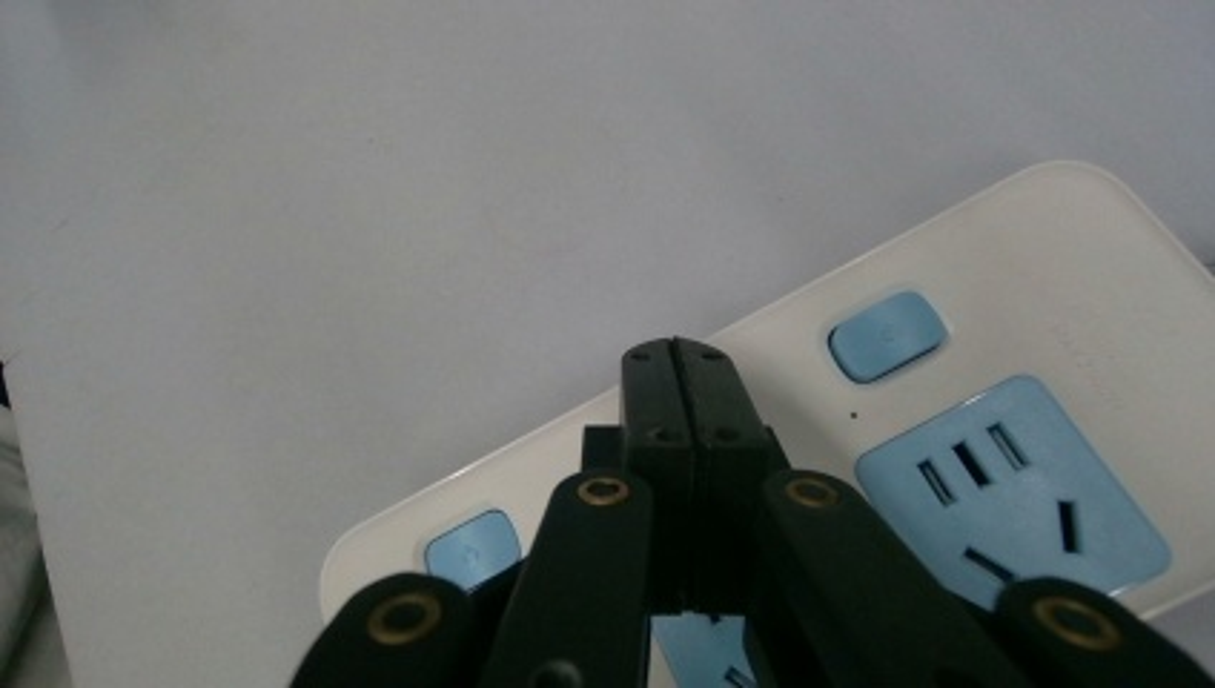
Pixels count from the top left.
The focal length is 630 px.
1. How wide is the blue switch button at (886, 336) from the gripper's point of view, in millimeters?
12 millimeters or so.
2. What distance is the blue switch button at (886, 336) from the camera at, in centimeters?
Its depth is about 10.8 centimeters.
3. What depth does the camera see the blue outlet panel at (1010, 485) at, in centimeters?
Estimated at 9.8 centimeters.
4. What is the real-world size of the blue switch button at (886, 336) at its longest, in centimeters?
Maybe 1.9 centimeters.
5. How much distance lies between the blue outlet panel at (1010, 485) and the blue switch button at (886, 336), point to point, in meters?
That's roughly 0.030 meters.
